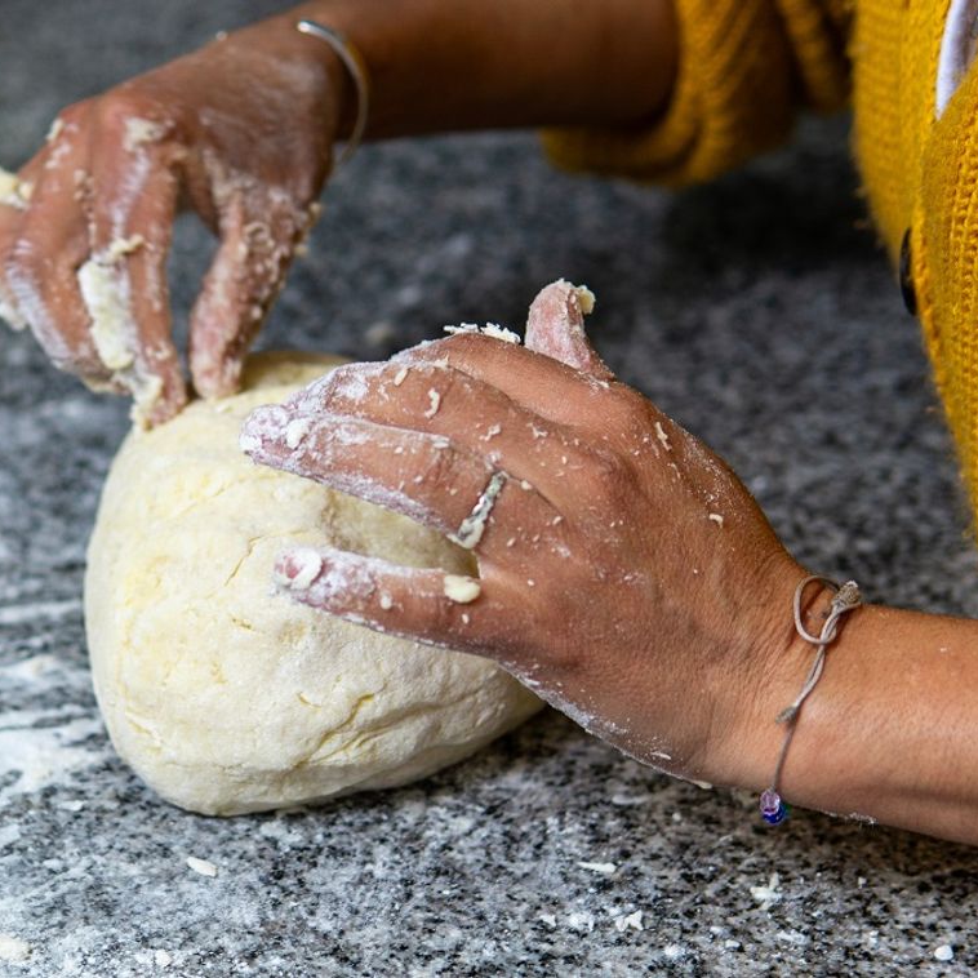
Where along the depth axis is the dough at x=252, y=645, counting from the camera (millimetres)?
790 millimetres

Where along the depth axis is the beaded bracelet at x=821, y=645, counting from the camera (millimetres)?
720 millimetres

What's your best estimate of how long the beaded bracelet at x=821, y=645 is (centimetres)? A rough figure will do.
7 centimetres

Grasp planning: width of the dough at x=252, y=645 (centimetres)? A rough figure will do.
14 centimetres

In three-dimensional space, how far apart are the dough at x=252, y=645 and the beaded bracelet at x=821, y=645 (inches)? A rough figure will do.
7 inches

